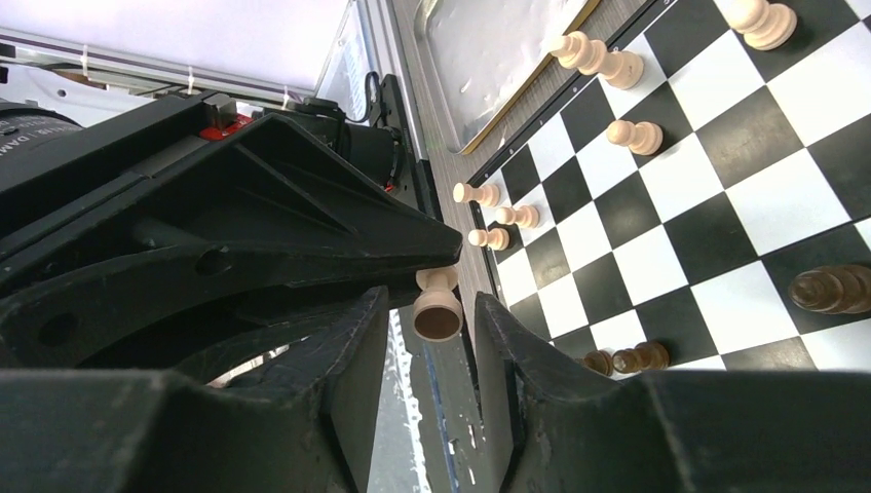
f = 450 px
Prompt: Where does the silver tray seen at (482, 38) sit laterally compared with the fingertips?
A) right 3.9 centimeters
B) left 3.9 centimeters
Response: A)

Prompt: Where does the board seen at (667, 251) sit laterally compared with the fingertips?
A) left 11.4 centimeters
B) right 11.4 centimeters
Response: B)

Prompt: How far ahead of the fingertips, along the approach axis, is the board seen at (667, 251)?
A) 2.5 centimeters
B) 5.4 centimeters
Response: B)

